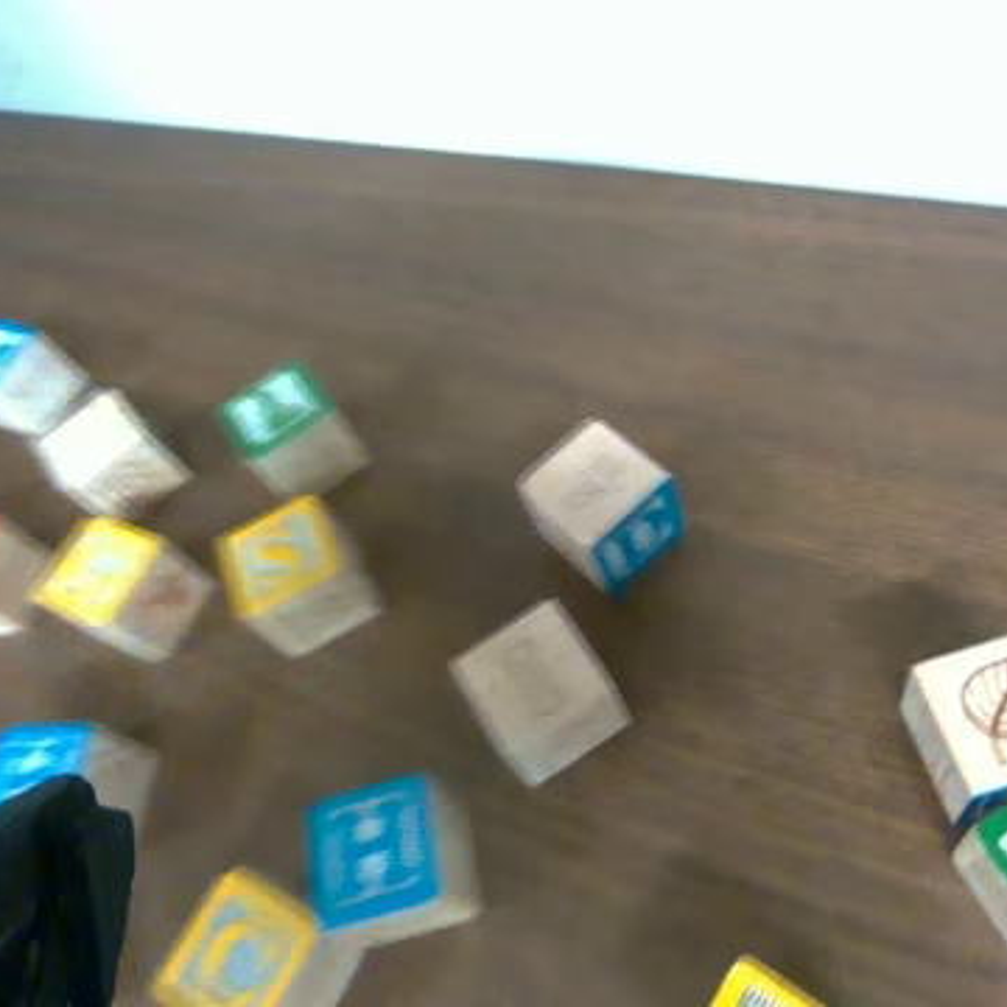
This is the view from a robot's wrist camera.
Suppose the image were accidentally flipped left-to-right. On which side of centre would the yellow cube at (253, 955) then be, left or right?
Right.
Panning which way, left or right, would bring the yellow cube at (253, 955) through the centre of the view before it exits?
Left.
